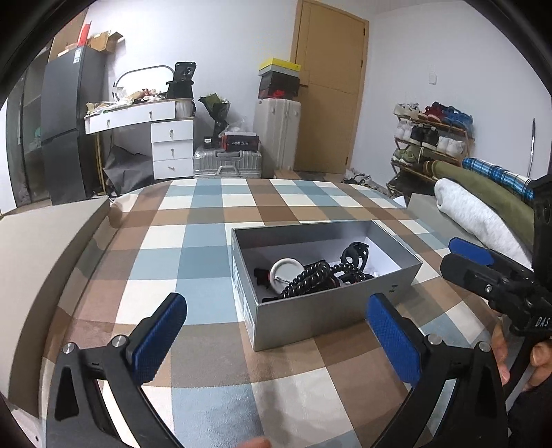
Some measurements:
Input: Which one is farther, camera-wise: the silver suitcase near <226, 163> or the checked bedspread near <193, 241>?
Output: silver suitcase
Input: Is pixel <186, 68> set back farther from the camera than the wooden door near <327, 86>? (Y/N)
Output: N
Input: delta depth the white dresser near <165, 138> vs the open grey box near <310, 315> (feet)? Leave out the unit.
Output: 3.9
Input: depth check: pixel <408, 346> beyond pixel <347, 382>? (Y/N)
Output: N
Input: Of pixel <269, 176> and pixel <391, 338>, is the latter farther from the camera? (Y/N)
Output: N
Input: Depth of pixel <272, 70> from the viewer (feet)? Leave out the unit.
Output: 4.3
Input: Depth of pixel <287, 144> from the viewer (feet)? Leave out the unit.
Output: 5.3
